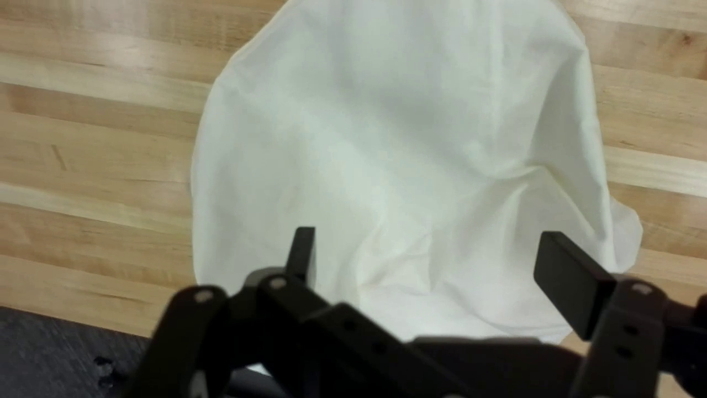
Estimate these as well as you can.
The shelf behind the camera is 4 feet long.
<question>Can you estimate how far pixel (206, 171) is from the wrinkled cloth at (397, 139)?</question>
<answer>about 5 inches</answer>
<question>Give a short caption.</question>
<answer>Gripper over white cloth on wood</answer>
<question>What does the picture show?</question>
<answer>A black robot gripper is above a wrinkled white cloth lying on a striped wooden surface.</answer>
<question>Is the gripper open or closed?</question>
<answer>The gripper is open.</answer>
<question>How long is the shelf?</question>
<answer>The shelf is 4 feet long.</answer>
